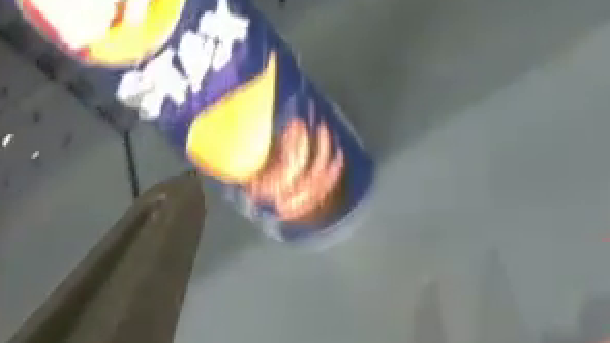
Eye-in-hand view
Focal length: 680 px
The distance from the camera to the surface at (497,21) is 36.1cm.
The distance between the lens and the surface at (385,98) is 37.2cm.
The z-distance from the camera to the surface at (13,226) is 48.5cm.
In terms of distance to the camera, between the surface at (544,172) and the surface at (478,58) the larger belongs to the surface at (478,58).
From where the picture was taken, the surface at (92,184) is about 46.6cm away.
Relative to the camera, the surface at (505,52) sits at a depth of 34.6cm.
